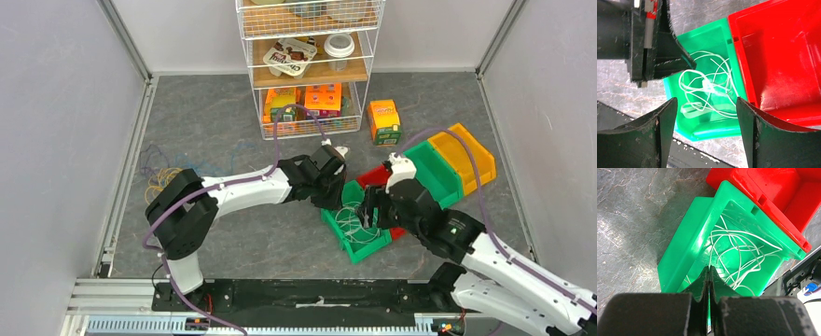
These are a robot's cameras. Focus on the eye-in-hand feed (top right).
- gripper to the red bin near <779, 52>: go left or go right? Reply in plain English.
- To bring the tool in line with the red bin near <779, 52>, nudge it right.
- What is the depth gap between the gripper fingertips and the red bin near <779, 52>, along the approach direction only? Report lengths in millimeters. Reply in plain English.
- Projected onto the approach axis, the distance from the fingertips to the red bin near <779, 52> comes to 108 mm.
